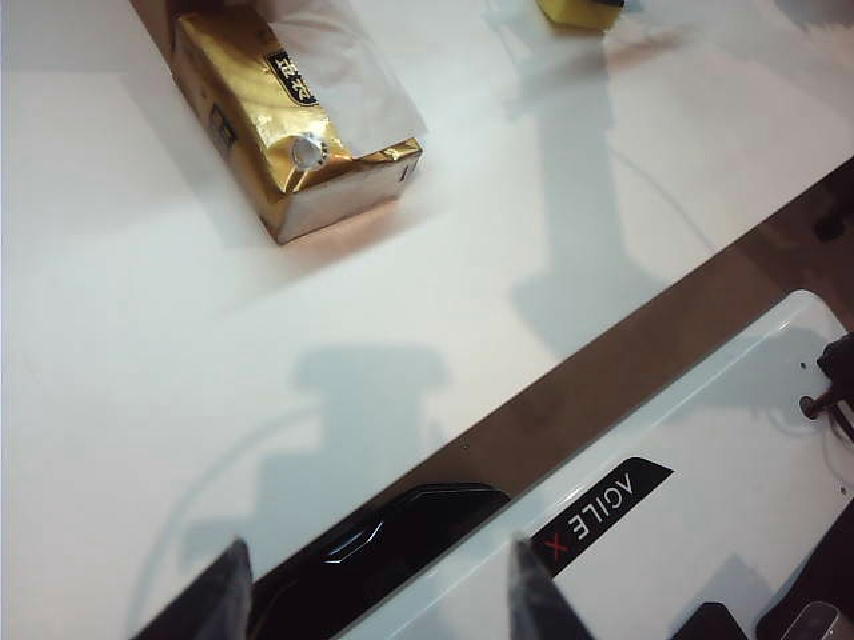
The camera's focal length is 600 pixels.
Q1. in the cam frame, jaws up or down toward the tissue pack
A: up
B: down
A1. A

Q2. From the wrist camera view, how far is the logo at column 570, row 534 from the fingertips?
A: 0.218 meters
B: 0.328 meters
A2. B

Q3. Ignoring left-right and up-down, how far ahead of the fingers along the gripper's pointing direction is the tissue pack?
A: 0.315 meters
B: 0.560 meters
A3. A

Q4. how far is the tissue pack off the gripper centerline, left or right?
A: right: 0.111 meters
B: left: 0.111 meters
A4. B

